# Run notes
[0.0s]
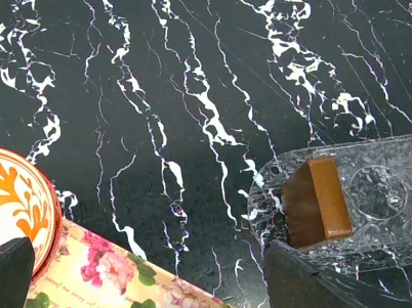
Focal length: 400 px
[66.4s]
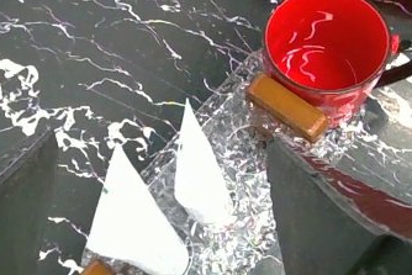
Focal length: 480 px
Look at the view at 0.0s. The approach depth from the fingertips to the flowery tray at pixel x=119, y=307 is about 2.5 inches.
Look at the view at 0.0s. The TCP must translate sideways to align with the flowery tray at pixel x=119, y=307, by 1.0 inches left.
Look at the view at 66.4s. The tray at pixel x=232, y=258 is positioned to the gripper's right.
